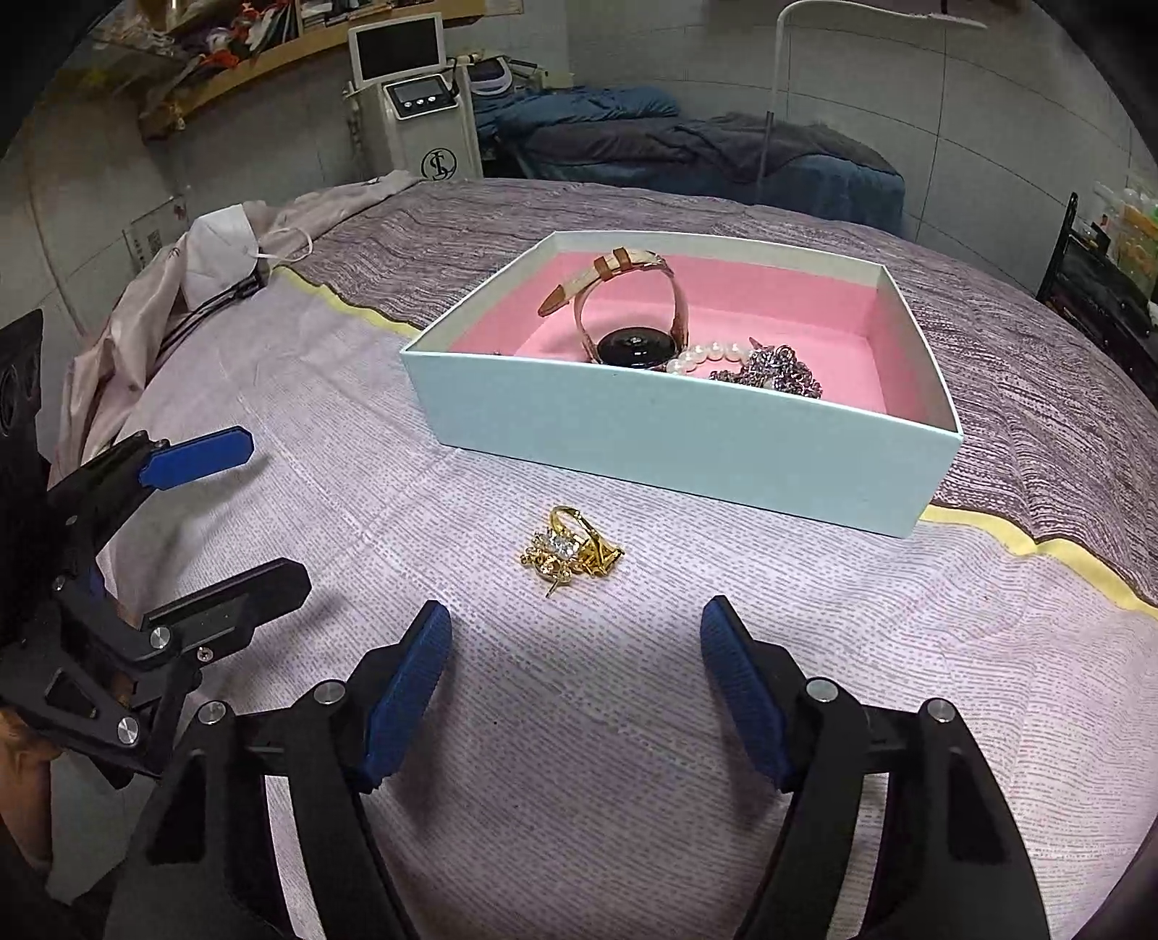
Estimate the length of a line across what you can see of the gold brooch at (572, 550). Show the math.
True span: about 2.3 cm
Edge pixels: (546, 580), (593, 527)
Span in pixels = sqrt((593 - 546)^2 + (580 - 527)^2) = 71 px
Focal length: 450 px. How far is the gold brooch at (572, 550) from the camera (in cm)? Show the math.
Depth = focal length * true span / span in pixels = 450 * 2.3 / 71 = 14.6 cm
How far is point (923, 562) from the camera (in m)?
0.12
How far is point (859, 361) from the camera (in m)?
0.20
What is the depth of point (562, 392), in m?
0.14
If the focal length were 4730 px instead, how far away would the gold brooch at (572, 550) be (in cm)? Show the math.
Depth = focal length * true span / span in pixels = 4730 * 2.3 / 71 = 153.2 cm
